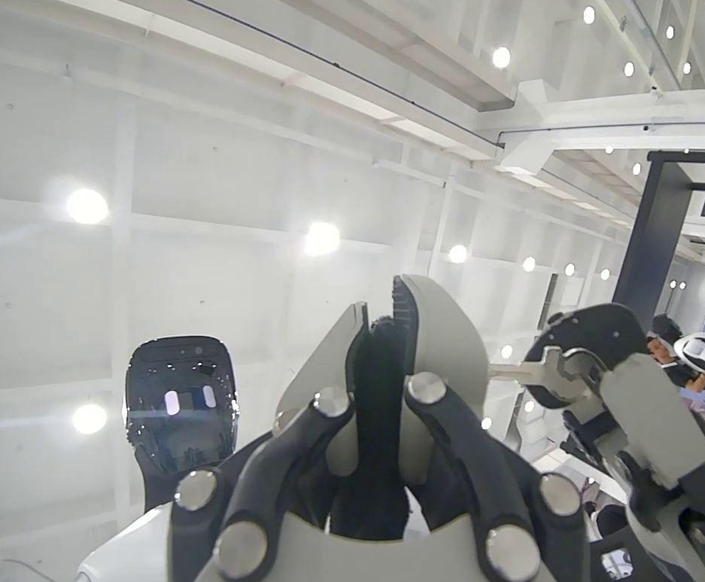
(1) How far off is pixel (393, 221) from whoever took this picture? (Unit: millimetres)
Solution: 3710 millimetres.
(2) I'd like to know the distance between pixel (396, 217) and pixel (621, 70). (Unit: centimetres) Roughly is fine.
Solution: 385 centimetres.
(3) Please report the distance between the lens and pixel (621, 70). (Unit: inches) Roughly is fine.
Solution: 172 inches.
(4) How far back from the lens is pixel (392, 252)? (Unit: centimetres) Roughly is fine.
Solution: 380 centimetres.
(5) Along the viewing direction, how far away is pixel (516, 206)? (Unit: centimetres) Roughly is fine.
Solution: 444 centimetres.
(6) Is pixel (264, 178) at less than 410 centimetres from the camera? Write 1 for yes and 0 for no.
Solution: 1
